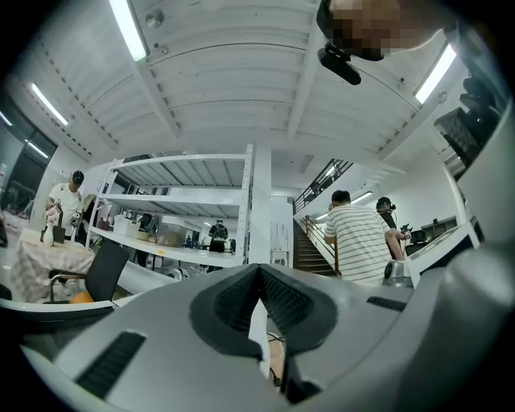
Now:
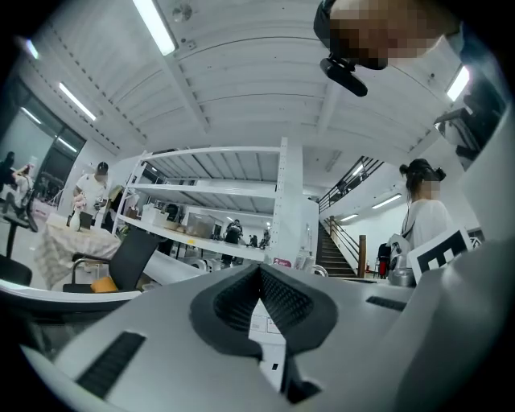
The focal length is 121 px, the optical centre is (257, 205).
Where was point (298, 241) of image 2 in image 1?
[268, 244]
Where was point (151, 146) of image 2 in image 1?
[123, 152]
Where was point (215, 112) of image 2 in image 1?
[186, 117]
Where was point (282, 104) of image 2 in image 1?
[252, 109]
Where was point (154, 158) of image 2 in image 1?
[124, 167]
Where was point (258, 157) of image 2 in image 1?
[225, 164]
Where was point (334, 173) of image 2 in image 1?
[308, 174]
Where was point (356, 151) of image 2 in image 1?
[325, 154]
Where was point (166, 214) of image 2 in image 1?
[138, 224]
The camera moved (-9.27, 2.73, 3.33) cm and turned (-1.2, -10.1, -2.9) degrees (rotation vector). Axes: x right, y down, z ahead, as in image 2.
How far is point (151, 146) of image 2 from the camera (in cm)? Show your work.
Same point in image 1: (123, 152)
Lens distortion: too large to triangulate
Depth by eye ~ 218.7 cm
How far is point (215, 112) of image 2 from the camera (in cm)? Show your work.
Same point in image 1: (186, 117)
Lens distortion: too large to triangulate
Depth by eye ~ 158.6 cm
